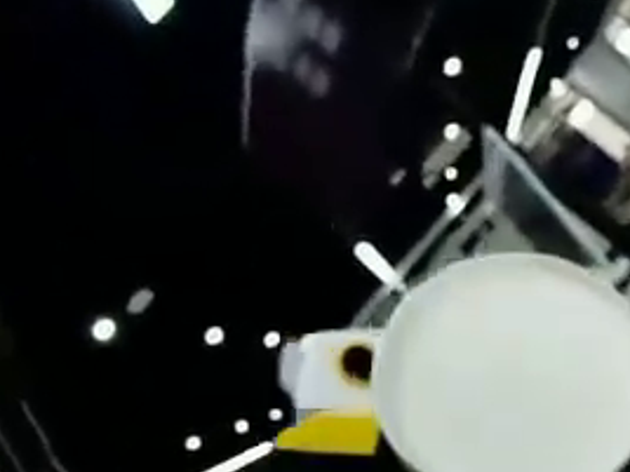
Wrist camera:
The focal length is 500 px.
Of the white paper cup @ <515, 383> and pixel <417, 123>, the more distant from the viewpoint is pixel <417, 123>.
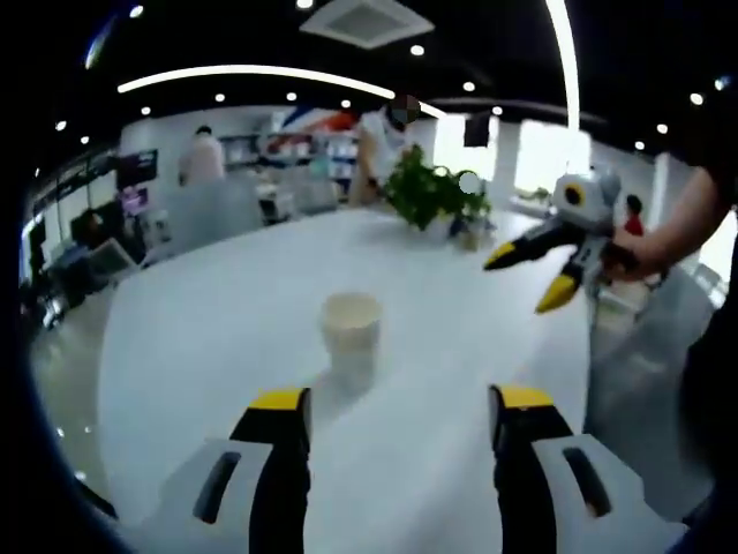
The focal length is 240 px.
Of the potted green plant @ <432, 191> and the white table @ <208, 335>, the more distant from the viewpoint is the potted green plant.
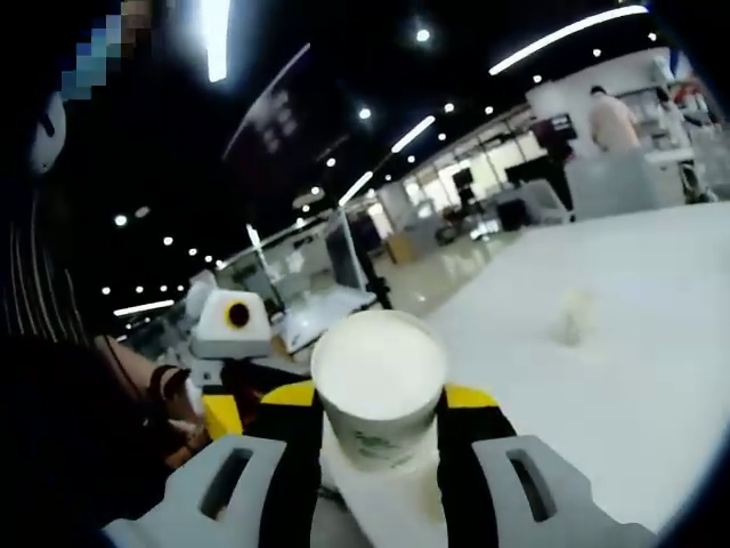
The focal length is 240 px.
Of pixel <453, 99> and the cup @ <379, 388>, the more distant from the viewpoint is pixel <453, 99>.
